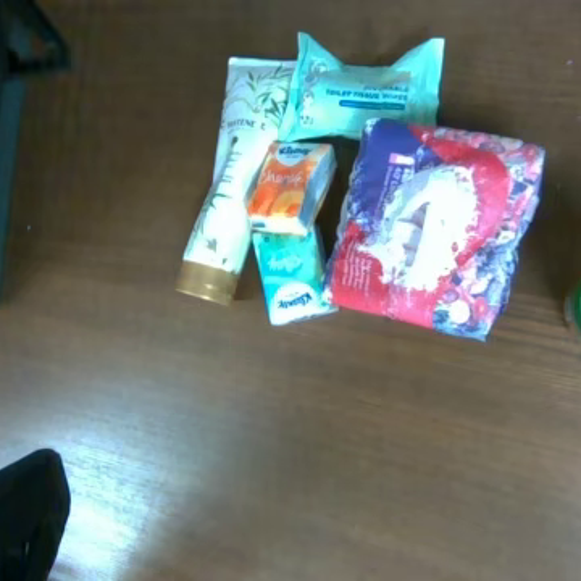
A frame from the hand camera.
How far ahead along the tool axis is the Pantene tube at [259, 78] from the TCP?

Approximately 401 mm.

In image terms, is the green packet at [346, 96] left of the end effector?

no

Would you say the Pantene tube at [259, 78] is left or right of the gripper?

Left, judging by the image.

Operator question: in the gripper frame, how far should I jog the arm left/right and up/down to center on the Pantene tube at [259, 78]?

It's 58 mm left and 50 mm up.

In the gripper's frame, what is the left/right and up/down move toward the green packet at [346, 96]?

You'd move 14 mm right and 40 mm up.

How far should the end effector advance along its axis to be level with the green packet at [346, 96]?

Estimated 341 mm.

